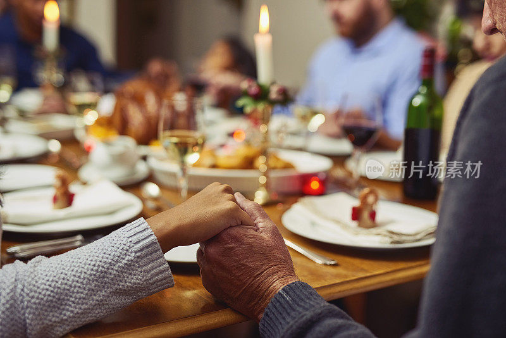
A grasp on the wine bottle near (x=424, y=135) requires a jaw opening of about seven centimetres.
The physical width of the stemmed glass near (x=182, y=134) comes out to eight centimetres.
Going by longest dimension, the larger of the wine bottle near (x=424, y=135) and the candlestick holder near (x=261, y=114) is the wine bottle.
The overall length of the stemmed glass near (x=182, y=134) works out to twenty centimetres.
